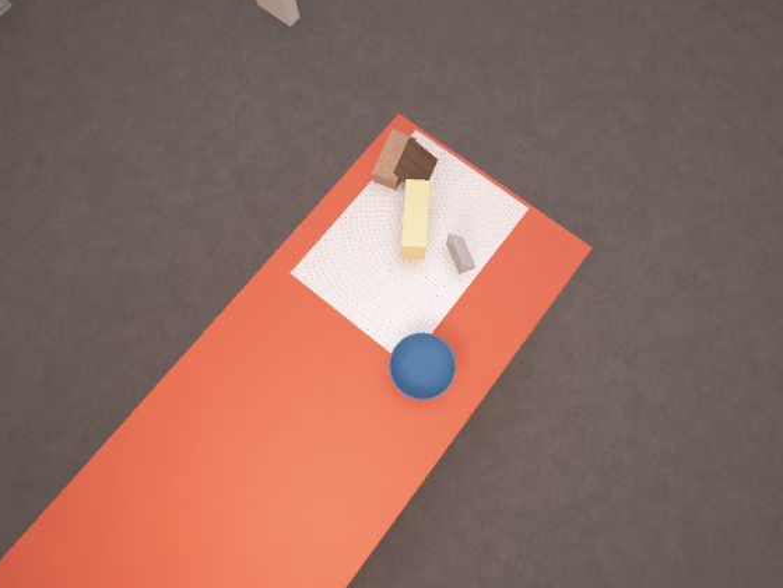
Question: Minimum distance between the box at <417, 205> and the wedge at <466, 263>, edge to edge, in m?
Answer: 0.044

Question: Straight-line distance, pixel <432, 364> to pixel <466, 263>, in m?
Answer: 0.213

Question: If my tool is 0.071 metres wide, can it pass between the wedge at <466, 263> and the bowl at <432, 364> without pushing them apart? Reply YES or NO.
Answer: YES

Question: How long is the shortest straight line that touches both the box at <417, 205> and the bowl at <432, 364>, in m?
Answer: 0.160

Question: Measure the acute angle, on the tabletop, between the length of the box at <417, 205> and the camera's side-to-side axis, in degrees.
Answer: 86

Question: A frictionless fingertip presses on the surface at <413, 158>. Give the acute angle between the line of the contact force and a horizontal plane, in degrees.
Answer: 53

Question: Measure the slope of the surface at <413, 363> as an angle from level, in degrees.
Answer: 1

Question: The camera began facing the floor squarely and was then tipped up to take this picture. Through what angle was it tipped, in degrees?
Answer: 14

